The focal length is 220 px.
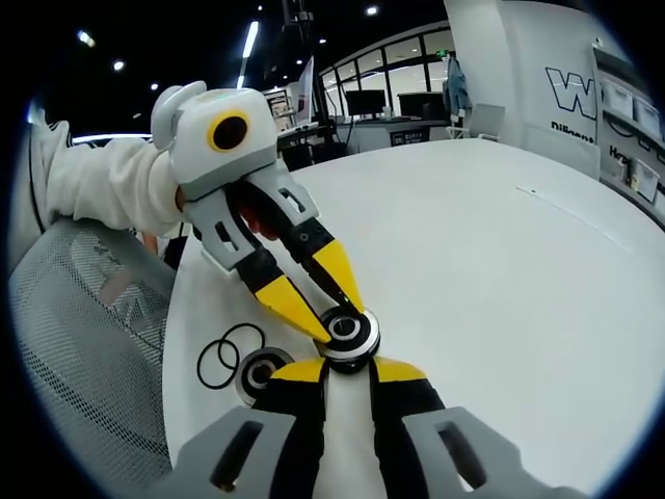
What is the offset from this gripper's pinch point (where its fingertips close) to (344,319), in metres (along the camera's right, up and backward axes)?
(-0.003, 0.022, -0.006)

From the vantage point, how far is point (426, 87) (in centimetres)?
252.9

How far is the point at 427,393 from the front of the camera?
7.1 centimetres

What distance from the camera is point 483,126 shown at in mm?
1547

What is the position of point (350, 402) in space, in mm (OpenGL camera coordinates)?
(4, -83, -105)

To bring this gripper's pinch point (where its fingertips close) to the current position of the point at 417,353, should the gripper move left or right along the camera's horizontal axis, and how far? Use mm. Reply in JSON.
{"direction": "right", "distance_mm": 43}

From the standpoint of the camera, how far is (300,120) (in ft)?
2.249

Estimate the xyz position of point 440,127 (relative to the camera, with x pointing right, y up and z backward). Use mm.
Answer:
(1012, 1335, -1851)

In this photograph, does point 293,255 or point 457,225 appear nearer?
point 293,255

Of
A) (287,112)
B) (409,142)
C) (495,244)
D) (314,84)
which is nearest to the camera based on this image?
(495,244)

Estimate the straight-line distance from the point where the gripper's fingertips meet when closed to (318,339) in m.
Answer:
0.023

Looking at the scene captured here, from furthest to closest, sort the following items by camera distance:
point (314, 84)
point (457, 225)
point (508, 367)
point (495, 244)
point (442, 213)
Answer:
point (314, 84) > point (442, 213) > point (457, 225) > point (495, 244) > point (508, 367)

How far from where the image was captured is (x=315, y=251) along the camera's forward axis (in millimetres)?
134

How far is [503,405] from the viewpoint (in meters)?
0.078

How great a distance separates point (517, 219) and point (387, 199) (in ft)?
0.641

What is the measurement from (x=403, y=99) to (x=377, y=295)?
345.3 cm

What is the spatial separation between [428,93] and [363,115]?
1.015 meters

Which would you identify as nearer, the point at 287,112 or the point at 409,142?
the point at 409,142

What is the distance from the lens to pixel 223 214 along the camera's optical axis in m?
0.128

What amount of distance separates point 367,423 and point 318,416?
4.5 centimetres

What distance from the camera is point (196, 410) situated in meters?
0.100

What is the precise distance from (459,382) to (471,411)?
2.1cm

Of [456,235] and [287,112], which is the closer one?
[456,235]

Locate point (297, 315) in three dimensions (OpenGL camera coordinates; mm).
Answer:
(-25, -33, -116)

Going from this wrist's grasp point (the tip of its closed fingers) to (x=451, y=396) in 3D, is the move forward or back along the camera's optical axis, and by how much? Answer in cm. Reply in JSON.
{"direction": "back", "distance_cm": 3.1}

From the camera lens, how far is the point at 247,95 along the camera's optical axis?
0.321 feet
